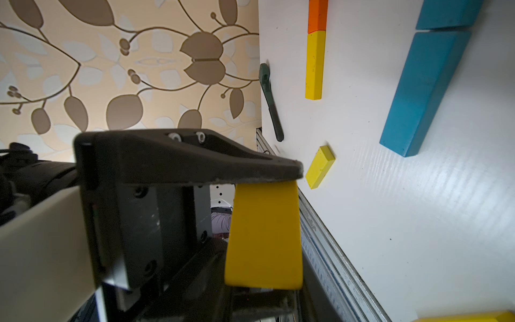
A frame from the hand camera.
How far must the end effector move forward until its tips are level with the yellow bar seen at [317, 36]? It's 22.6 centimeters.
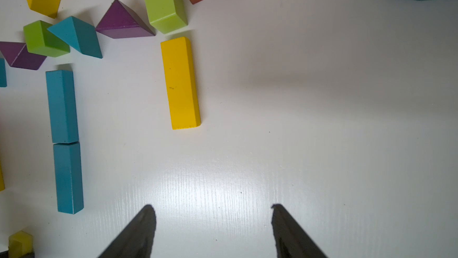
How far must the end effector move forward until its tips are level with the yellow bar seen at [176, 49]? It's 13.4 centimeters.
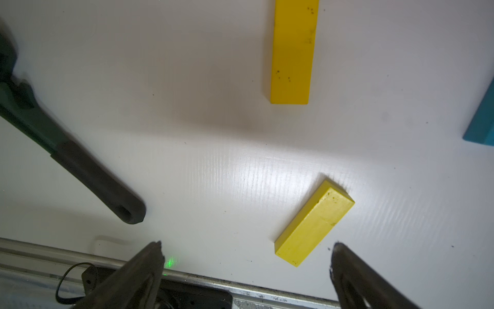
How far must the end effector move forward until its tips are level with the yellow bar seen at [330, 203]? It's 5.9 centimeters.
